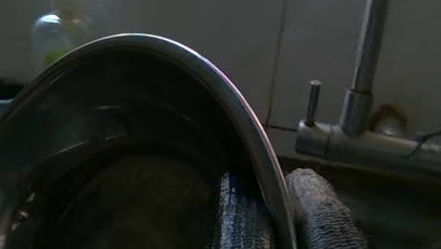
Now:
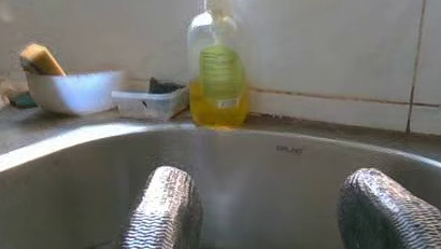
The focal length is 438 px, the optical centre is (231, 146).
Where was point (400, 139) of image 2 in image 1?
hidden
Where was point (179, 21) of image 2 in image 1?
[28, 14]
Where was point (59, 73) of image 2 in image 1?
out of view
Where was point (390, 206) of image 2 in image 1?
on the gripper
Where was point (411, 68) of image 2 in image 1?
[268, 89]
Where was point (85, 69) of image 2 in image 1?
out of view
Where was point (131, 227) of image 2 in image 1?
on the gripper
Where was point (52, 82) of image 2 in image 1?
out of view
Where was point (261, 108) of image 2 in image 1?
hidden
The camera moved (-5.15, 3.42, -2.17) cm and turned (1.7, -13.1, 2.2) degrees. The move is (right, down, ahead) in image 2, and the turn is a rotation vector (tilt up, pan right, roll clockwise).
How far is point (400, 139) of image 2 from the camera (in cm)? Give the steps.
In image 1: hidden, so can't triangulate
Estimated depth ≈ 47.2 cm
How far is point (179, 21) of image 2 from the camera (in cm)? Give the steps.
In image 1: (28, 14)
Lens distortion: small
Without the rotation = (28, 14) rotated by (-1.7, 13.1, -2.2) degrees = (137, 43)
Disparity in x = 137 - 179 = -42 px
Pixels from centre = 137 - 231 = -94 px
Depth = (focal length × move right - pixels from centre × move ahead) / disparity = (438 × (-5.15) - (-94) × (-2.17)) / (-42) = (-2255.7 - 203.98) / (-42) = -2459.68 / (-42) = 58.6 cm
